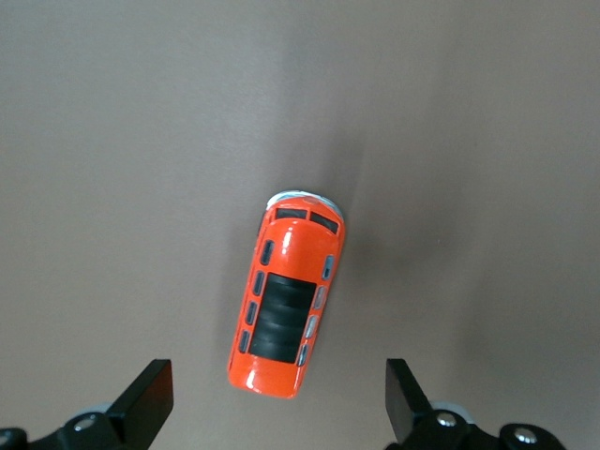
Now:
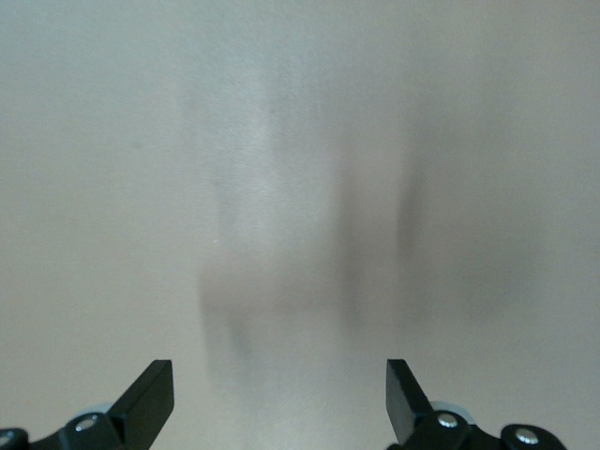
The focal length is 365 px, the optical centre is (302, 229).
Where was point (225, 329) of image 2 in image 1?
out of view
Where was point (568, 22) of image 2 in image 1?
out of view
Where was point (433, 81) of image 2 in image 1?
out of view
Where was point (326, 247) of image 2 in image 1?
out of view
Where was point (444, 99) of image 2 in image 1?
out of view
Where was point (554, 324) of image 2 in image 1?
out of view
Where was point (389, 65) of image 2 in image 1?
out of view
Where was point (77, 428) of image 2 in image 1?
on the gripper
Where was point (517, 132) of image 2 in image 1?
out of view
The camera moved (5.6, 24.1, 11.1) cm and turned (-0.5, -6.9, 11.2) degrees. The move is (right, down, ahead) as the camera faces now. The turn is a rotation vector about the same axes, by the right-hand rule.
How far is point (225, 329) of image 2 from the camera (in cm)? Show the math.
Match in image 1: out of view, so can't triangulate
Estimated depth: about 19.8 cm
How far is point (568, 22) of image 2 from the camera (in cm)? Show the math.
Match in image 1: out of view, so can't triangulate
Estimated depth: about 15.8 cm
